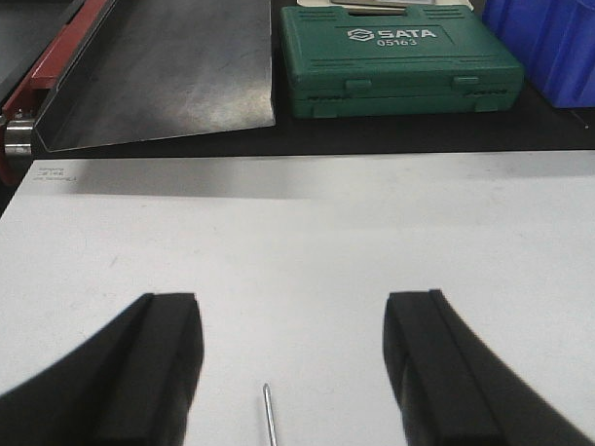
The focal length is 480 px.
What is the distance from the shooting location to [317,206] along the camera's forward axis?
63.0 cm

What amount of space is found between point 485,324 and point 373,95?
1.155ft

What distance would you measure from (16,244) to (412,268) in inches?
18.30

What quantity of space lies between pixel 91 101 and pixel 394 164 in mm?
455

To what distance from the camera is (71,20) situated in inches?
38.75

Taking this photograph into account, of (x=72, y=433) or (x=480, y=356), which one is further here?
(x=480, y=356)

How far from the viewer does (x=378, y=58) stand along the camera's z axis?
695 mm

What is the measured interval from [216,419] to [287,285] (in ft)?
0.520

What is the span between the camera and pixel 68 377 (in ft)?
0.265

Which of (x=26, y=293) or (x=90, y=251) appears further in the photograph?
(x=90, y=251)

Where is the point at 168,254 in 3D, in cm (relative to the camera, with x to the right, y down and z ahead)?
(-15.0, 3.7, 56.4)

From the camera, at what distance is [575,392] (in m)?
0.456

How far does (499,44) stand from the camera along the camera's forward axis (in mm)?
736

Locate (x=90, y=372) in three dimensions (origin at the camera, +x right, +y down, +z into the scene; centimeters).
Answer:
(-3.5, 2.5, 8.2)

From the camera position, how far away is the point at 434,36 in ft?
2.468

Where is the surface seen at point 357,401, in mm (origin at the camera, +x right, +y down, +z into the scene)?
(54, 161, 443)

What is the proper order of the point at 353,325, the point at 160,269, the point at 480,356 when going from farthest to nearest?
the point at 160,269, the point at 353,325, the point at 480,356

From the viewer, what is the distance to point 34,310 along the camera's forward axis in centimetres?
50.4

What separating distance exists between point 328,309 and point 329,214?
0.482 feet

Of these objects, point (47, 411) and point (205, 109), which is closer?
point (47, 411)

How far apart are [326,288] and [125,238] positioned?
0.821ft

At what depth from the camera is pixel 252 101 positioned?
0.656 m

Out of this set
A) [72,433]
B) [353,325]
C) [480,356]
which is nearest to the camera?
[72,433]
